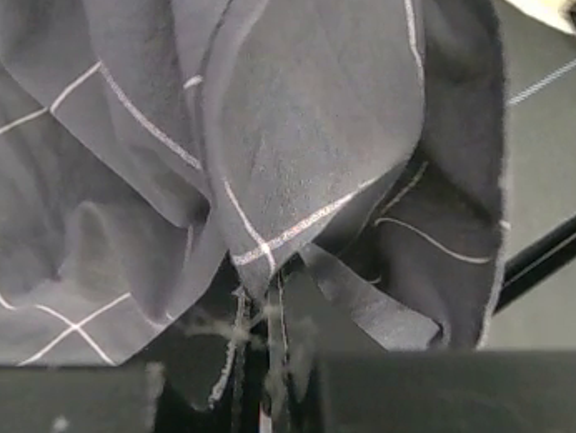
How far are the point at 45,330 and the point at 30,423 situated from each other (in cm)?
24.4

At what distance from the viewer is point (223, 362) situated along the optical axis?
8.3 cm

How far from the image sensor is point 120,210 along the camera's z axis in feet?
0.804

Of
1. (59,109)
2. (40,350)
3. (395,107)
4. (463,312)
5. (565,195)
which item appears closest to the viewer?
(395,107)

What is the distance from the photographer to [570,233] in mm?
323

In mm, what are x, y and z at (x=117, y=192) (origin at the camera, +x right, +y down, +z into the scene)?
(-64, -9, 245)

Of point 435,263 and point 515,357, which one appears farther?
point 435,263

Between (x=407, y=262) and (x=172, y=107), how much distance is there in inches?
3.39

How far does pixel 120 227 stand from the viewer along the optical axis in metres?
0.246

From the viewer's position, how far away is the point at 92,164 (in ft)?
0.792

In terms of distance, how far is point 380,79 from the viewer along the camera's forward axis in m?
0.153

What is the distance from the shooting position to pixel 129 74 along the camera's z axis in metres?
0.153

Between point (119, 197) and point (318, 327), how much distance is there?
0.542 ft

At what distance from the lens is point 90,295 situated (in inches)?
10.22

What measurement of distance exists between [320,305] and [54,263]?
178 mm

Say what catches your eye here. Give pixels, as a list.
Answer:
- pillowcase (80, 24)

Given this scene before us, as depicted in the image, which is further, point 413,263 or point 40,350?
point 40,350

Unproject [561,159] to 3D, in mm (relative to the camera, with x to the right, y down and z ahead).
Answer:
(128, -27, 306)
